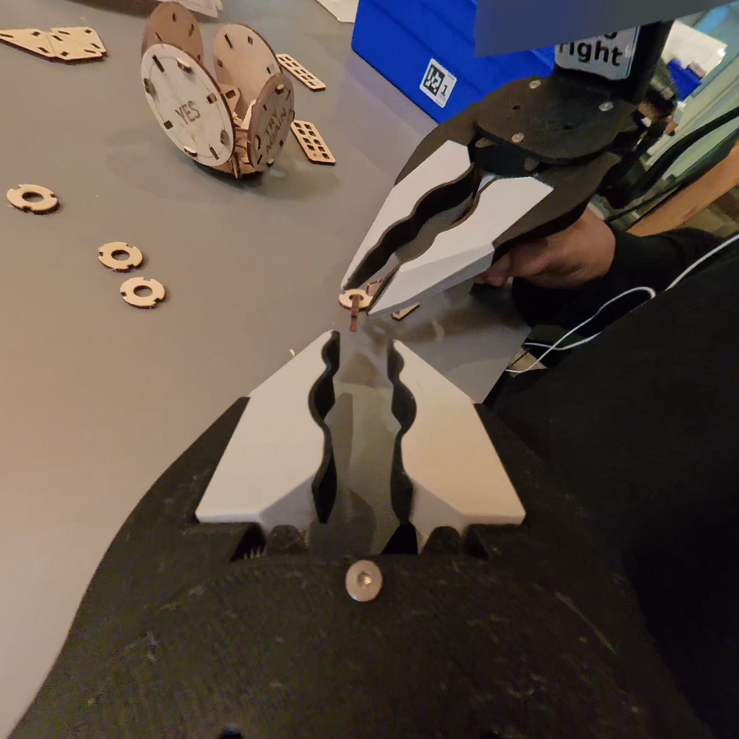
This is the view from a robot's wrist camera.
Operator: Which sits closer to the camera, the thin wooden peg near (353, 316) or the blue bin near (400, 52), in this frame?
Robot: the thin wooden peg
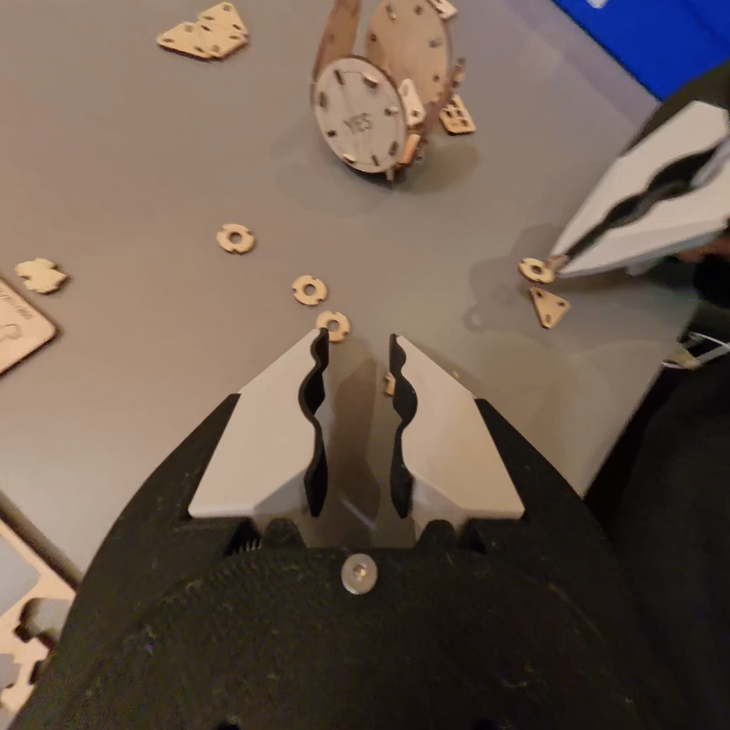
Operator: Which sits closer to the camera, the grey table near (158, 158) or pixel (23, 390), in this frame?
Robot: pixel (23, 390)
